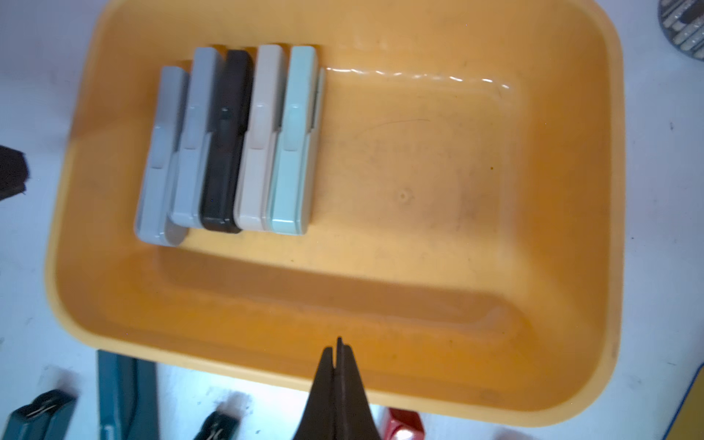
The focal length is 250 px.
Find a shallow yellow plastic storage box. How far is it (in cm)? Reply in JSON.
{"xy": [455, 261], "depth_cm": 20.7}
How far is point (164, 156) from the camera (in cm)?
20.2
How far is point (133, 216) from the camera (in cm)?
22.0
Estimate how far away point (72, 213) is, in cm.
18.5
